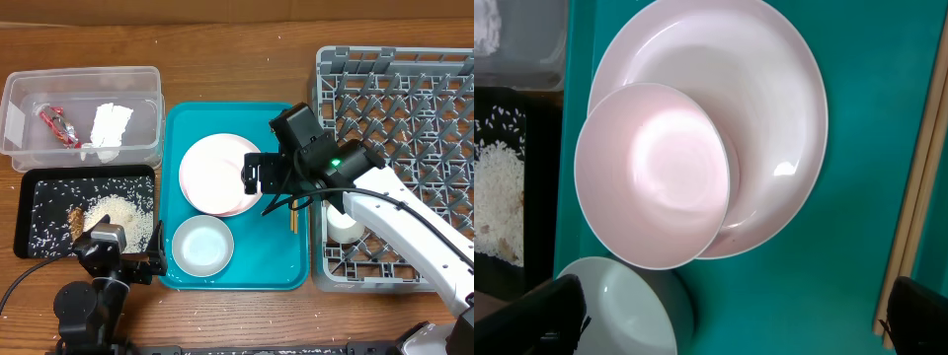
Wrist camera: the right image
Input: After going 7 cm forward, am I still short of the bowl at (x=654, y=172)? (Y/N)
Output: Y
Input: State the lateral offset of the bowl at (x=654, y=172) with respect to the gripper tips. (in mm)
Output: That's 67 mm left.
